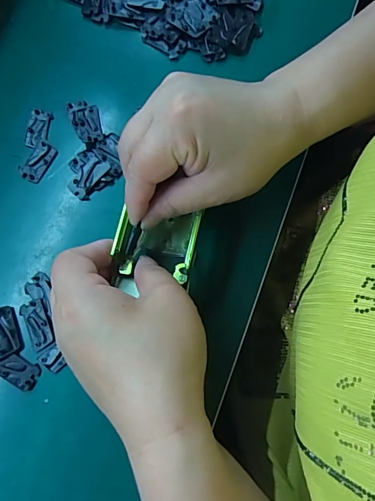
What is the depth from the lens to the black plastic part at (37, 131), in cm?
32.1
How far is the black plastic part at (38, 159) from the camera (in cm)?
31.3
